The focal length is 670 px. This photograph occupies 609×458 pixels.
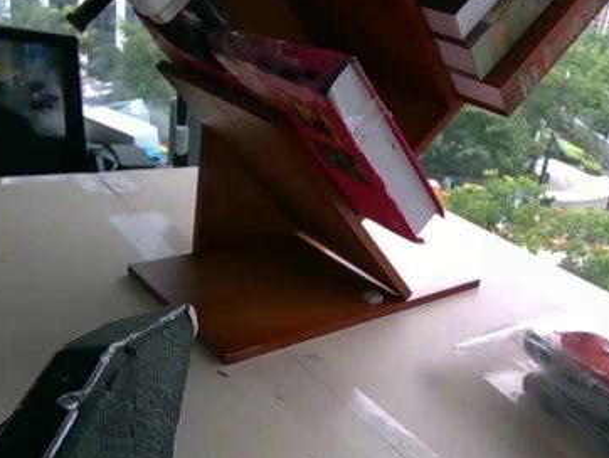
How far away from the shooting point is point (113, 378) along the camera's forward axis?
77mm

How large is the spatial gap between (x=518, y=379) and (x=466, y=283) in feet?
0.527

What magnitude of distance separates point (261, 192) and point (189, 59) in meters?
0.175

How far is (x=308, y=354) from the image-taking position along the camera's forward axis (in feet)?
1.604

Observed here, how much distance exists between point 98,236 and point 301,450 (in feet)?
1.097

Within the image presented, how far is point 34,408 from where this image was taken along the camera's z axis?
0.230 feet

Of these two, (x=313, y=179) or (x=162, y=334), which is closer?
(x=162, y=334)

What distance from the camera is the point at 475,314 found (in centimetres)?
58.2

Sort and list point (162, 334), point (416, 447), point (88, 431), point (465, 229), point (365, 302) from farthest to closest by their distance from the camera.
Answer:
point (465, 229)
point (365, 302)
point (416, 447)
point (162, 334)
point (88, 431)

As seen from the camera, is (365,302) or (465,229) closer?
(365,302)

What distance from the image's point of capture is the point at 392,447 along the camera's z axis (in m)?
0.401

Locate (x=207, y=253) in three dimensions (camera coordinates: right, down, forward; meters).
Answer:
(-0.086, 0.023, 0.607)

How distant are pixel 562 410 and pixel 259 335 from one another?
0.721ft

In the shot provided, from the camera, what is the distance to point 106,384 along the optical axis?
7.5 centimetres

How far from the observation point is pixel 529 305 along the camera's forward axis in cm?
61.2

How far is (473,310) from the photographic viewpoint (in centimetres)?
58.5

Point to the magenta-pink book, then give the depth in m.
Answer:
(330, 123), 0.388 m

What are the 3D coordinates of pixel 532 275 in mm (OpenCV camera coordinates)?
(240, 49, 679)
